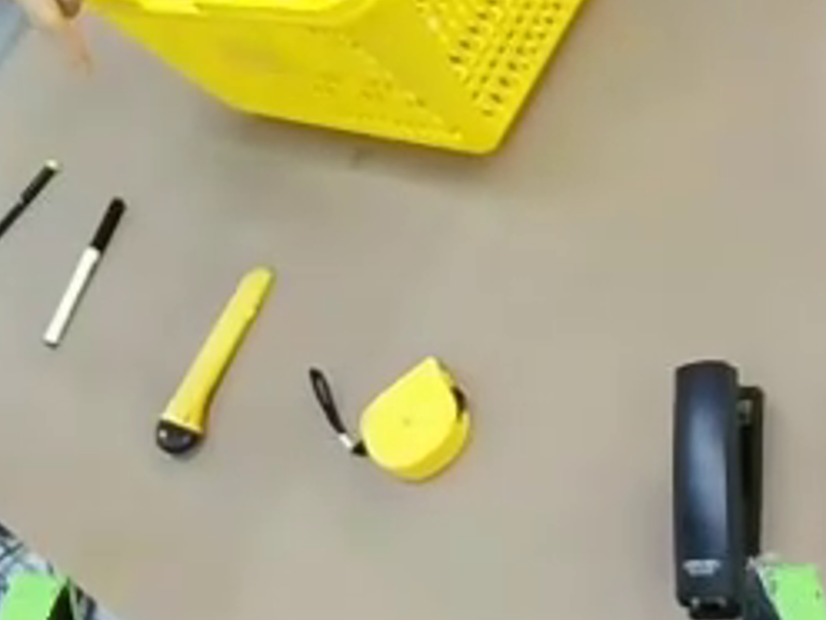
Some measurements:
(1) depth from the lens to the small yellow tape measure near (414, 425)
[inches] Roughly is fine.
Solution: 26 in
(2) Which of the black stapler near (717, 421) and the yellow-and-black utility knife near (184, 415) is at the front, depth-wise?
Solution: The black stapler
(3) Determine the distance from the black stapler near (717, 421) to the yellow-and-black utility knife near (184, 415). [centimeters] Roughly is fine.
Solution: 38 cm
